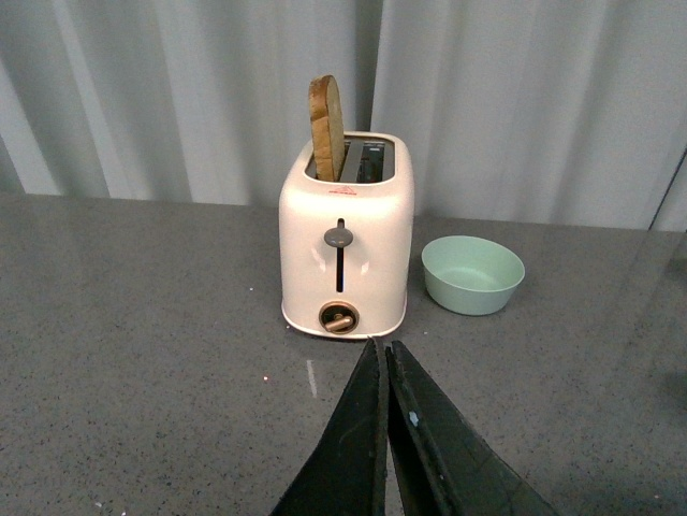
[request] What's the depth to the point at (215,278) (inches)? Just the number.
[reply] 21.7
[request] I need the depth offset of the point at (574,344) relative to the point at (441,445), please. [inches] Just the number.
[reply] 15.4
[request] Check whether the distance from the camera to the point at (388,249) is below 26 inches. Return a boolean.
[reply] true
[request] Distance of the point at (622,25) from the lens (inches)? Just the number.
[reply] 21.4
